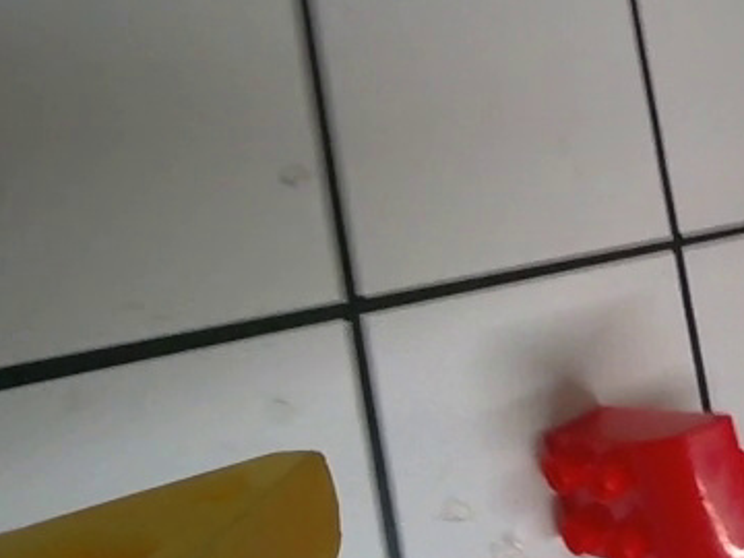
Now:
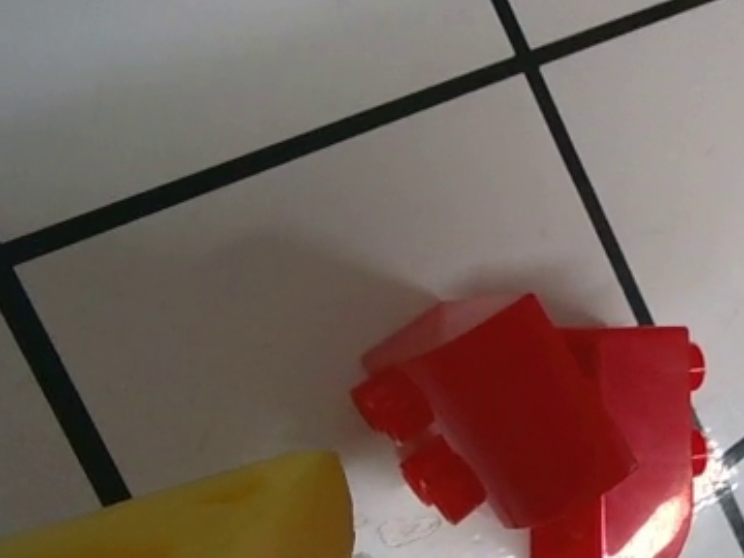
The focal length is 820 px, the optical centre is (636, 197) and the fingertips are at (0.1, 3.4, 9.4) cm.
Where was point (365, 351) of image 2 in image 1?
[548, 432]
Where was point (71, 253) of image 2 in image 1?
[396, 315]
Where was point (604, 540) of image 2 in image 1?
out of view
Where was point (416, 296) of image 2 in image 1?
[586, 398]
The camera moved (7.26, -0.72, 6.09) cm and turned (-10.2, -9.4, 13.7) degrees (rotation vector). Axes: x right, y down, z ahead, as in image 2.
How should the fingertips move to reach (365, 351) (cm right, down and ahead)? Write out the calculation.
In image 1: (548, 432)
Lens distortion: small
With the camera's turn undone = (548, 432) rotated by (10.2, 9.4, -13.7) degrees = (722, 279)
Disparity in x = 722 - 365 = 357 px
Pixels from centre = 722 - 636 = 86 px
Depth = (focal length × move right - pixels from centre × move ahead) / disparity = (820 × 7.26 - 86 × 6.09) / 357 = (5953.2 - 523.74) / 357 = 5429.46 / 357 = 15.2 cm
Right of the camera = (x - centre x) × depth / focal length = (365 - 636) × 15.2 / 820 = -5.0 cm
Down from the camera = (y - centre y) × depth / focal length = (351 - 197) × 15.2 / 820 = 2.9 cm
Offset = (right, down, depth) - fingertips = (-5.0, 2.9, 15.2) - (0.1, 3.4, 9.4) = (-5.1, -0.5, 5.8) cm
Is that point where the fingertips would close? no
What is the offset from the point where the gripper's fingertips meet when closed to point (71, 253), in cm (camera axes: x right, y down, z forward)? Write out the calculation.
In image 1: (396, 315)
Lens distortion: small
With the camera's turn undone = (396, 315) rotated by (10.2, 9.4, -13.7) degrees = (554, 203)
Disparity in x = 554 - 71 = 483 px
Pixels from centre = 554 - 636 = -82 px
Depth = (focal length × move right - pixels from centre × move ahead) / disparity = (820 × 7.26 - (-82) × 6.09) / 483 = (5953.2 - (-499.38)) / 483 = 6452.58 / 483 = 13.4 cm
Right of the camera ≈ -9.4 cm
Down from the camera ≈ 0.9 cm
Offset = (right, down, depth) - fingertips = (-9.4, 0.9, 13.4) - (0.1, 3.4, 9.4) = (-9.5, -2.5, 4.0) cm
Is that point where the fingertips would close? no
